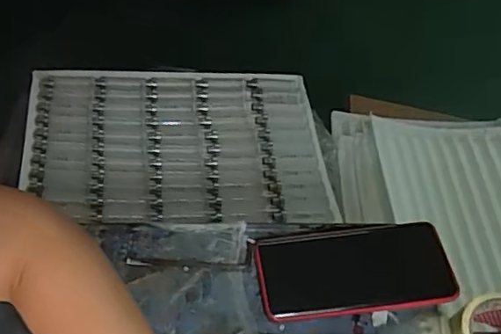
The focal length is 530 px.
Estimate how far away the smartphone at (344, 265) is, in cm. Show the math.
Edge pixels: (257, 281), (448, 259)
Real size across the line of sight ≈ 16.6 cm
Apparent size = √((448 − 257)² + (281 − 259)²) = 192 px
Distance from the camera = focal length × real size / apparent size = 530 × 16.6 / 192 = 45.8 cm
